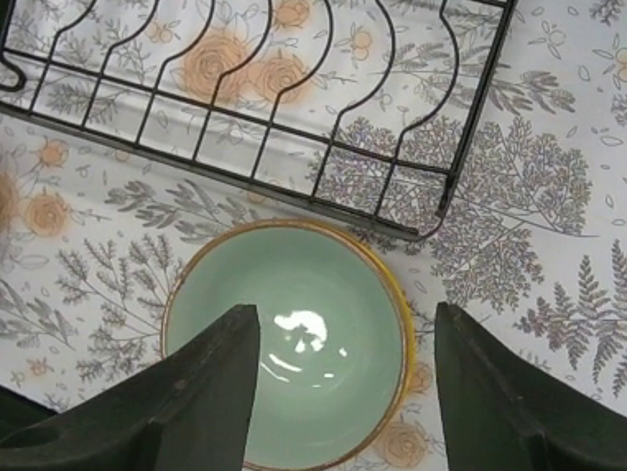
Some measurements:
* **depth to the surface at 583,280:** 340 millimeters
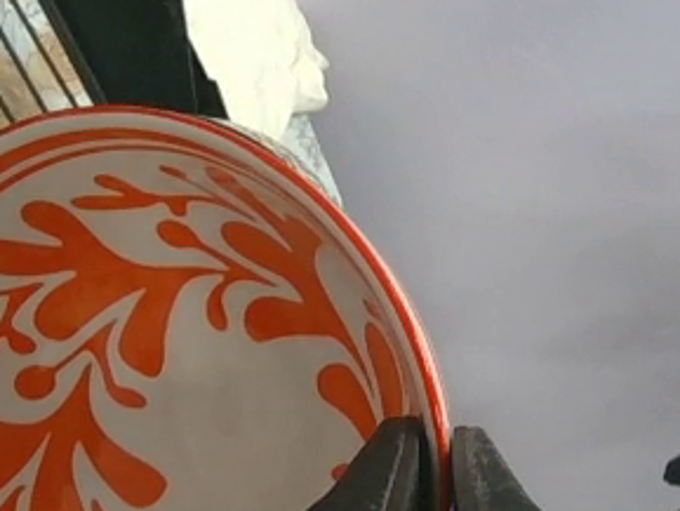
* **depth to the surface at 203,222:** 165 millimeters
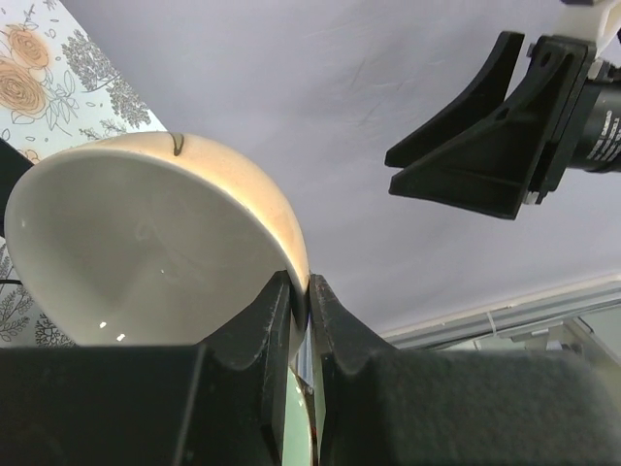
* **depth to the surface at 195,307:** 184 millimeters
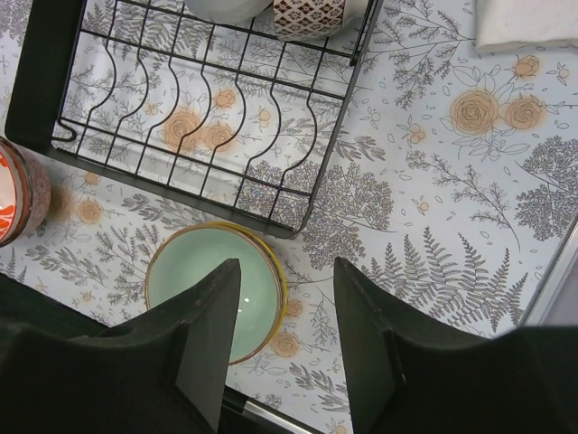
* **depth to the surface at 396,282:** 337 millimeters
